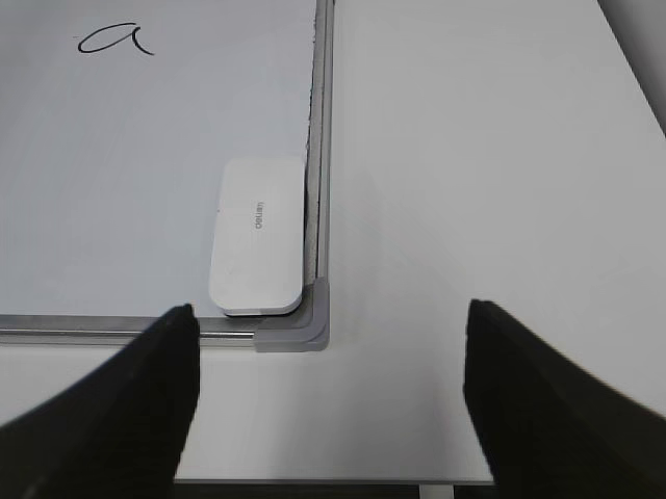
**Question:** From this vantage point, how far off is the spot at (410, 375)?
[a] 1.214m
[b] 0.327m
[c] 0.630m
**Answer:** [b] 0.327m

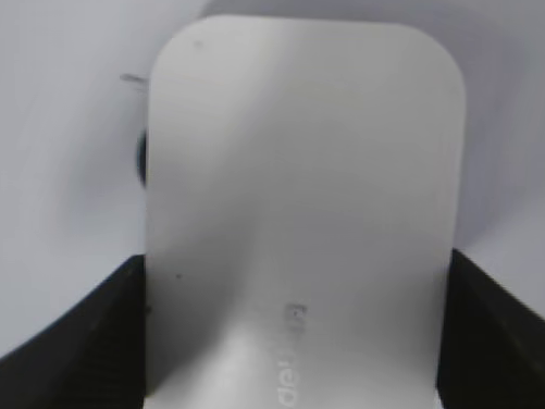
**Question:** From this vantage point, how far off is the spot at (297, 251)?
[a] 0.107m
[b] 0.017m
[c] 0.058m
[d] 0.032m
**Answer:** [a] 0.107m

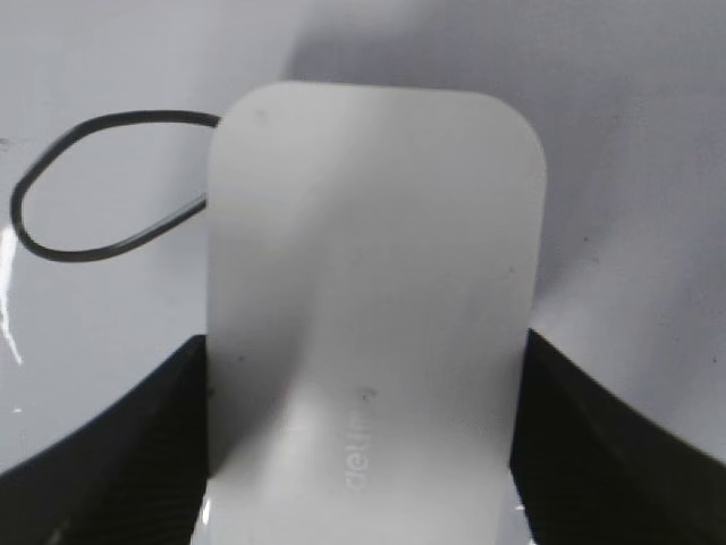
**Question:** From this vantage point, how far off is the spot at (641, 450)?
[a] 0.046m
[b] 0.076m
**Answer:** [b] 0.076m

